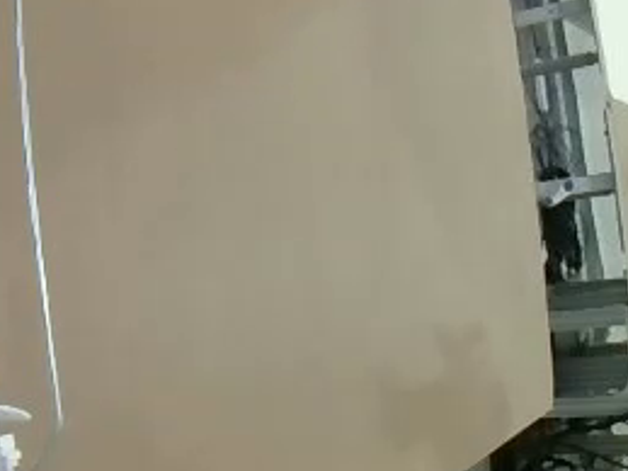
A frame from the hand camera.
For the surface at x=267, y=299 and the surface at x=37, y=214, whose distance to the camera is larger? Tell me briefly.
The surface at x=267, y=299 lies farther out.
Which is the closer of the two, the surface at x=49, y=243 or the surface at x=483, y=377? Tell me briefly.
the surface at x=49, y=243
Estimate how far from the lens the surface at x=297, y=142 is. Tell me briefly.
Approximately 68.1 cm.
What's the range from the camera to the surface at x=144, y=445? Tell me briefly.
That's 50.2 cm.
